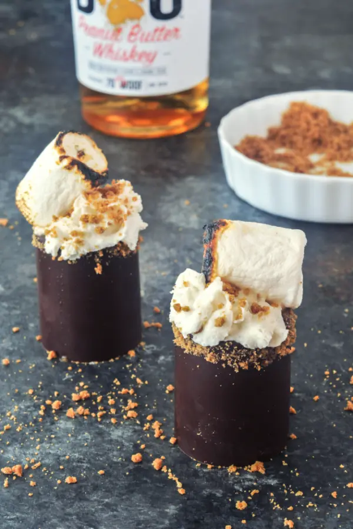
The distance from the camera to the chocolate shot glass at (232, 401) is four hundred sixty-five millimetres.
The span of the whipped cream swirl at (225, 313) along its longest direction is forty-one millimetres.
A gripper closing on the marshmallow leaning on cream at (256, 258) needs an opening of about twenty-three millimetres.
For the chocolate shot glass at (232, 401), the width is forty-three millimetres.
